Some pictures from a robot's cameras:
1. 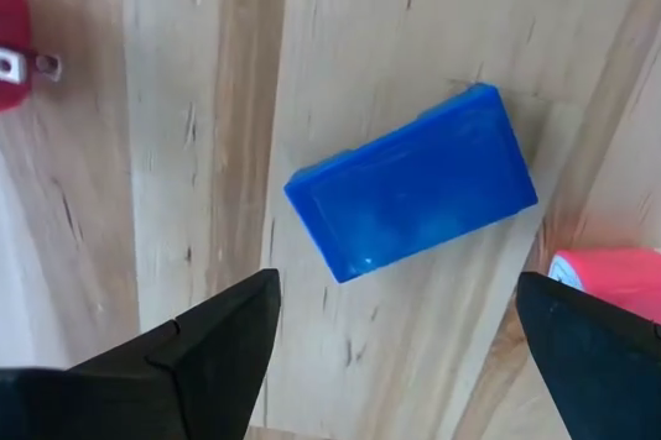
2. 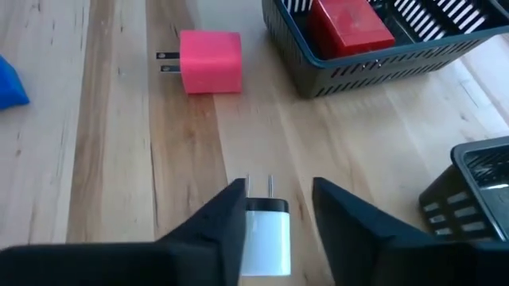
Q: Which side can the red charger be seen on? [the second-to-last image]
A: left
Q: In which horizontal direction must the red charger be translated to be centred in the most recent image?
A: left
